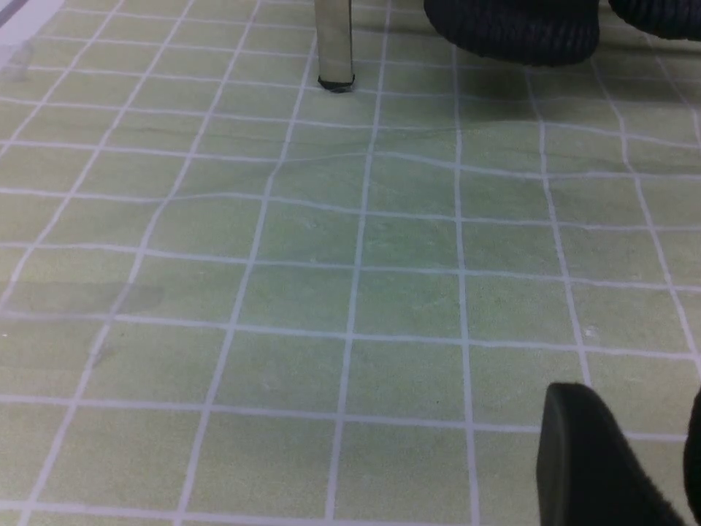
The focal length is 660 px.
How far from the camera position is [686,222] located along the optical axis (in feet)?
1.117

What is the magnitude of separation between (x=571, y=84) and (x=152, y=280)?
310mm

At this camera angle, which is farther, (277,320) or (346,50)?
(346,50)

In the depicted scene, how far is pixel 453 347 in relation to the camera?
272 millimetres

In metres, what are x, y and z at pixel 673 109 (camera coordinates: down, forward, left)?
(-0.102, 0.428, -0.214)

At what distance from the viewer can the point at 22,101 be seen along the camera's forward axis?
0.394 meters

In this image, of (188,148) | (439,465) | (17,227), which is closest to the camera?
(439,465)

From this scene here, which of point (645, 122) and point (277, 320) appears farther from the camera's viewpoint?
point (645, 122)

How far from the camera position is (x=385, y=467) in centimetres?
23.0

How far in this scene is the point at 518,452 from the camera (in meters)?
0.237

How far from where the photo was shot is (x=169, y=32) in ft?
1.532

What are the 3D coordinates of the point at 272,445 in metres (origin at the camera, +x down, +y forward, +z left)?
(0.065, 0.235, 0.027)

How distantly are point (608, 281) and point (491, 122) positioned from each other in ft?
0.464

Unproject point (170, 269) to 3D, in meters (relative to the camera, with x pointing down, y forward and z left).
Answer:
(0.003, 0.298, 0.080)

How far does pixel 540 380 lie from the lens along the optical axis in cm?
26.1

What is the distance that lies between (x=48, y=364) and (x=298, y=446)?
10.1 cm

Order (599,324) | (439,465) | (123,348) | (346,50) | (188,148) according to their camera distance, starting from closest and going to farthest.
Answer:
(439,465) → (123,348) → (599,324) → (188,148) → (346,50)

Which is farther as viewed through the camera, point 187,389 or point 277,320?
point 277,320

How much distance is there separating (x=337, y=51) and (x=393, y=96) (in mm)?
44

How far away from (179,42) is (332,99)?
124 mm

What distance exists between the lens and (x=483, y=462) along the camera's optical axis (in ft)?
0.766

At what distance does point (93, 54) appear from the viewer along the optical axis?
1.436 ft
